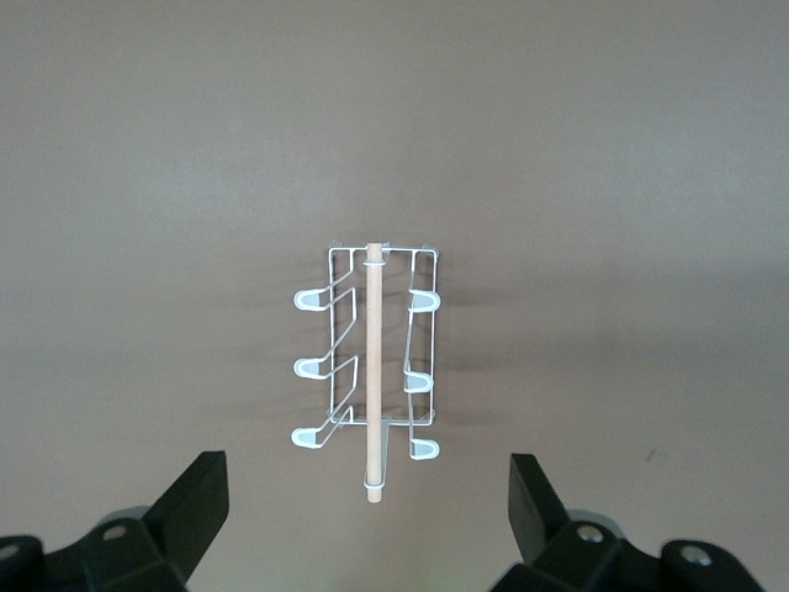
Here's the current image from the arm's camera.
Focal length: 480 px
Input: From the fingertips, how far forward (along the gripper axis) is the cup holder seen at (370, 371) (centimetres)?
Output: It's 27.5cm.
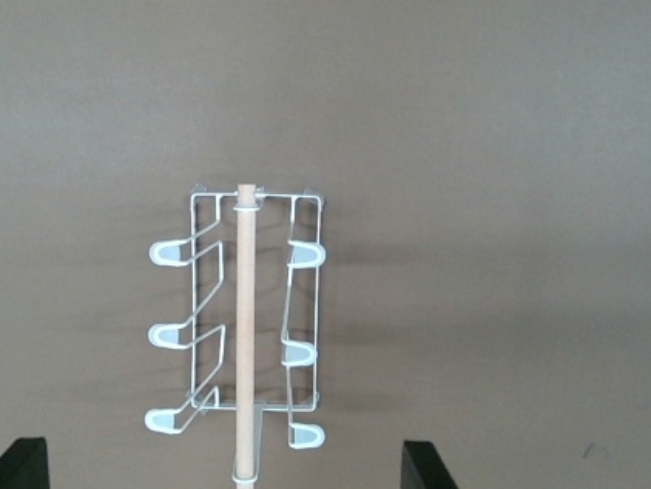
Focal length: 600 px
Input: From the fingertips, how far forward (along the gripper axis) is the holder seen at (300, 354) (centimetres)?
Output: It's 30.4cm.
